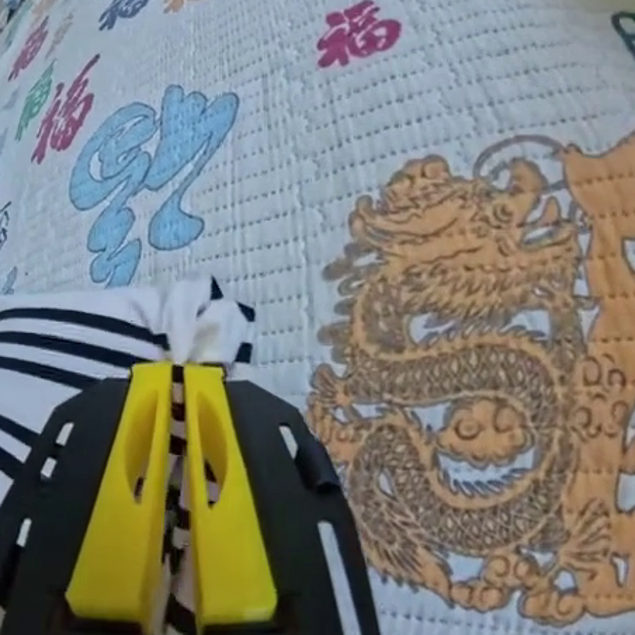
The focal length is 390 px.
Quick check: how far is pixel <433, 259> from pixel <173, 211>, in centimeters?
Roughly 16.0 cm.
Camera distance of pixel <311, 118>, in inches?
Roughly 8.3 in.
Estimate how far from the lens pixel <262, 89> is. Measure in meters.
Roughly 0.232 m.
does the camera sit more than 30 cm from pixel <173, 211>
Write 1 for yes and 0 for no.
0
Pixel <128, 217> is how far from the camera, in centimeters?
Roughly 25.5 cm.
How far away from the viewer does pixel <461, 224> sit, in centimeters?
Roughly 16.8 cm.
